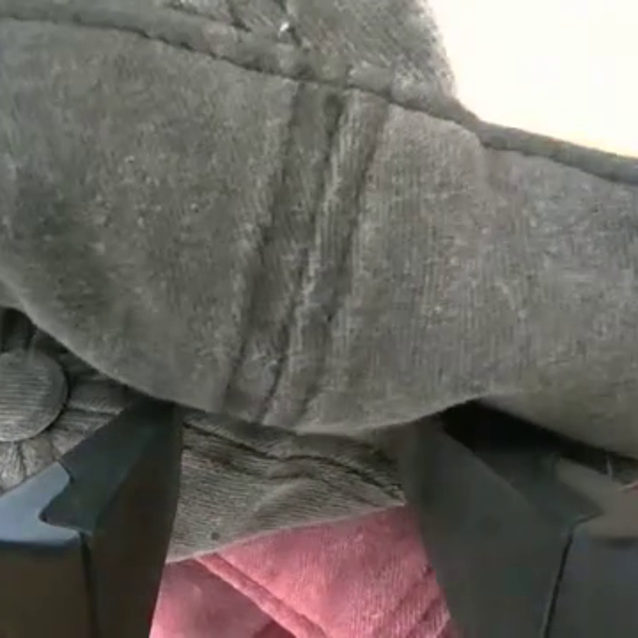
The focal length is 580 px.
Q1. Give the distance from the end effector fingertips to the red cap near column 300, row 594. I need it in inches.
A1. The distance from the fingertips to the red cap near column 300, row 594 is 1.3 inches.

Q2. My fingers vs the top button near column 18, row 394: how far apart, left to right? I need it in inches.
A2. Laterally, the top button near column 18, row 394 lies away from the gripper tips by 2.0 inches to the left.

